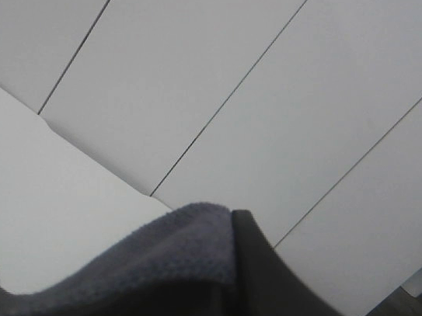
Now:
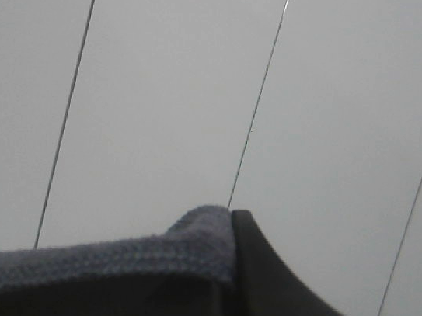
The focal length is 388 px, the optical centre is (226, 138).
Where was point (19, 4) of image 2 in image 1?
out of view
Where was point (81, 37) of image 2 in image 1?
out of view
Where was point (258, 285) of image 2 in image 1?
on the gripper
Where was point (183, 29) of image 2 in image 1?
out of view
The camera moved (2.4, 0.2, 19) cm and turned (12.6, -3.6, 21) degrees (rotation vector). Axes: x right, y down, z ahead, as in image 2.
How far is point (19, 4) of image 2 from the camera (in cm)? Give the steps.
Same point in image 1: out of view, so can't triangulate
Estimated depth ~ 48.0 cm
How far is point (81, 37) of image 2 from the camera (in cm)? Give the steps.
Same point in image 1: out of view, so can't triangulate
Estimated depth ~ 48.7 cm
